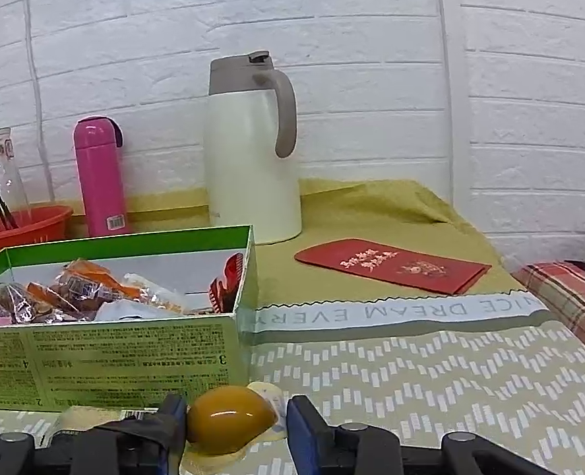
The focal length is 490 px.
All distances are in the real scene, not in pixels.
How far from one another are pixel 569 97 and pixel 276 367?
0.722m

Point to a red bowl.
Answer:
(18,237)

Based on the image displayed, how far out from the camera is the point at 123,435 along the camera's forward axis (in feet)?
0.281

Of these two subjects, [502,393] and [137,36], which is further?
[137,36]

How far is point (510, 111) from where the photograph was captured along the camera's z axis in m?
0.754

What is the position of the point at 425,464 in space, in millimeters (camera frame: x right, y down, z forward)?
(27, 43, 86)

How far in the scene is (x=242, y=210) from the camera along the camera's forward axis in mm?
680

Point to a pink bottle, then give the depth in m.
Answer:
(100,176), 0.699 m

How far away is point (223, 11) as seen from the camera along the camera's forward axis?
719 mm

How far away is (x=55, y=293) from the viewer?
37.9 centimetres

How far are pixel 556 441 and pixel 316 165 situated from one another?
0.600 metres

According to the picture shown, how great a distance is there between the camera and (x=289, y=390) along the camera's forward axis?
330 millimetres

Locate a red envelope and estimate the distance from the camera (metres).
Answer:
(390, 265), 0.559 metres

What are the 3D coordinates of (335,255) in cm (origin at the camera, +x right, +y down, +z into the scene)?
(5.2, 2.2, 60.1)

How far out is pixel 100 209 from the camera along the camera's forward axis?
0.710 meters

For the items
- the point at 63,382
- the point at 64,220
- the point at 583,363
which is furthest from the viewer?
the point at 64,220

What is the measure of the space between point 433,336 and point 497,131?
0.509m

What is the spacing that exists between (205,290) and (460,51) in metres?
0.558

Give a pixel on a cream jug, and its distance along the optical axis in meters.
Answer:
(252,153), 0.657 meters

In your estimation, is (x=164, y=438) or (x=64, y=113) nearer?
(x=164, y=438)

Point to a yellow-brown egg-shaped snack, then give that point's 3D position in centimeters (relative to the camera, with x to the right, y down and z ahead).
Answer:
[229, 428], at (-1.6, 4.9, 12.0)

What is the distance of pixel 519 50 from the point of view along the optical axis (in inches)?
28.60
